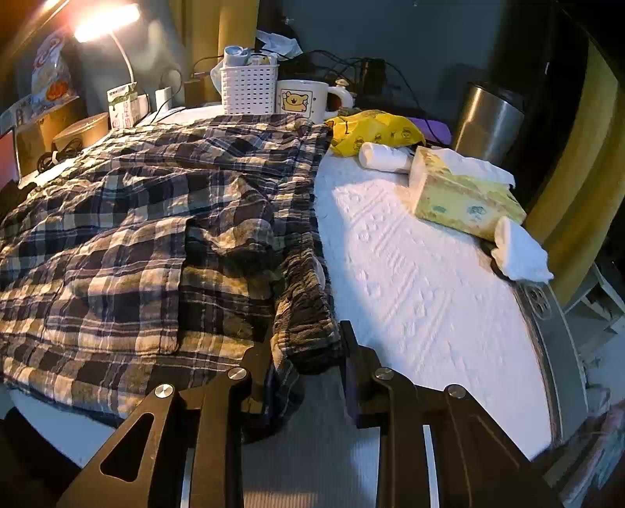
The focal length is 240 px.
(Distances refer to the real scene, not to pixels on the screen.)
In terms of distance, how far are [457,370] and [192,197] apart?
216 mm

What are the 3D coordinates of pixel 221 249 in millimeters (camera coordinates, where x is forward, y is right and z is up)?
(126, -48, 8)

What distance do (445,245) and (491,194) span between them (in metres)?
0.069

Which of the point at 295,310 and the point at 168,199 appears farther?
the point at 168,199

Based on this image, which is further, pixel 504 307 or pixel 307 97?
pixel 307 97

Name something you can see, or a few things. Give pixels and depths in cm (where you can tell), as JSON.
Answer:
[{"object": "blue-and-cream plaid pants", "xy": [156, 234]}, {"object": "bear", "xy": [300, 99], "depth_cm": 34.1}, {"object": "yellow tissue box", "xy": [464, 195], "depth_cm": 17.5}, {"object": "white slotted basket", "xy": [249, 90], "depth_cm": 31.9}, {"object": "white quilted table cover", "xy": [422, 273], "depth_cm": 16.6}]

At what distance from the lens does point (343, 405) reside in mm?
104

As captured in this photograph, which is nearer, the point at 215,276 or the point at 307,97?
the point at 215,276

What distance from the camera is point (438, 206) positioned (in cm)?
19.2

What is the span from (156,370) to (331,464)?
3.62 inches

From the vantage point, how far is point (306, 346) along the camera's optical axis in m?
0.092

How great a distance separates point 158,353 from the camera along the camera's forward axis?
90mm

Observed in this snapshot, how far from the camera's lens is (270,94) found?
0.332m

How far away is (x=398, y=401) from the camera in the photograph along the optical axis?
6.1cm

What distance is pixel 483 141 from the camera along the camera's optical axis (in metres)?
0.202

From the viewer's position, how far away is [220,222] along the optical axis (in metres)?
0.139

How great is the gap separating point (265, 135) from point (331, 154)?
90 millimetres

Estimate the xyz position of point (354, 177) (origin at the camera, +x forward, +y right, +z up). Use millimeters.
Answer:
(250, 49, 96)
